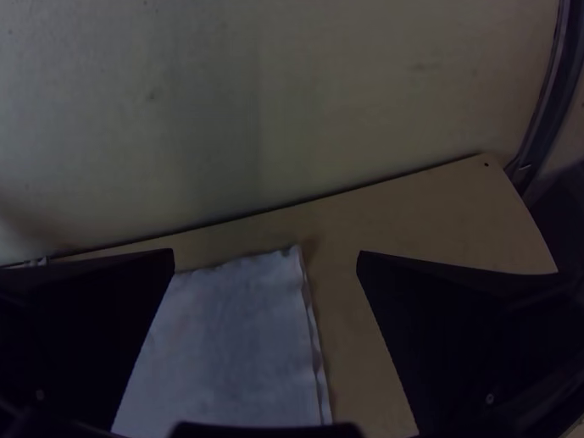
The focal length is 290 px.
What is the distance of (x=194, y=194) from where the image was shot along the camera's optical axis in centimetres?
33.6

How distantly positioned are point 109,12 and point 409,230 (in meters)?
0.36

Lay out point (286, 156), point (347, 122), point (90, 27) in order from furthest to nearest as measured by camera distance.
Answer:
point (286, 156) → point (347, 122) → point (90, 27)

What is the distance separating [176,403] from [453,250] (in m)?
0.34

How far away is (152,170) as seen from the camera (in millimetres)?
295

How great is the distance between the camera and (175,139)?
26.8cm

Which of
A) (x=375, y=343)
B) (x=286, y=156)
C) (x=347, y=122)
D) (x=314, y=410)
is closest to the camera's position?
(x=314, y=410)

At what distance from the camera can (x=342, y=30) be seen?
201mm

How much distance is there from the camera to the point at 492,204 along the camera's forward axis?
29.8 cm

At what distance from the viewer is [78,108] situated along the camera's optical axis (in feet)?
0.69

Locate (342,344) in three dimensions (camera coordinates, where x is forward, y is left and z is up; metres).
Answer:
(0.261, -0.050, -0.122)

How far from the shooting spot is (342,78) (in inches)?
9.48

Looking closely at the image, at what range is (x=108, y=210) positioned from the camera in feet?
1.11

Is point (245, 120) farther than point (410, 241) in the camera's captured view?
No

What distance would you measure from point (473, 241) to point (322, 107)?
0.730 feet

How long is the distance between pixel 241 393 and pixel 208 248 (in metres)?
0.18

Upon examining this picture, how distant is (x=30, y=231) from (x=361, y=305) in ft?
1.71

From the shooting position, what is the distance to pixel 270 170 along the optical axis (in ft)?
1.06

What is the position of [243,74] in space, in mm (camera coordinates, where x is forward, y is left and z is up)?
(223, 40, 123)

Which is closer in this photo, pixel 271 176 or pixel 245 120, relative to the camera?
pixel 245 120

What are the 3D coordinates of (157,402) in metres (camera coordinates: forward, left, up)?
(0.248, 0.139, -0.208)

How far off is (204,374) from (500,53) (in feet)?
1.55
